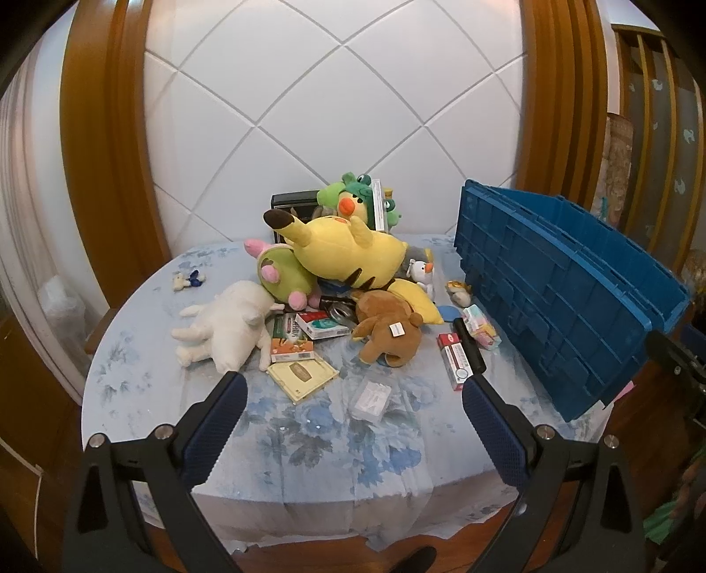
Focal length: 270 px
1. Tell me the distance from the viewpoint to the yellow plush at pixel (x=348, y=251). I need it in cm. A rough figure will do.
50 cm
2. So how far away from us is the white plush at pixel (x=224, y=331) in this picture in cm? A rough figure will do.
46 cm
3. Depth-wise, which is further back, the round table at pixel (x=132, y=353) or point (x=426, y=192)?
point (x=426, y=192)
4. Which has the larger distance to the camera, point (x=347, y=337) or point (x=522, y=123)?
point (x=522, y=123)
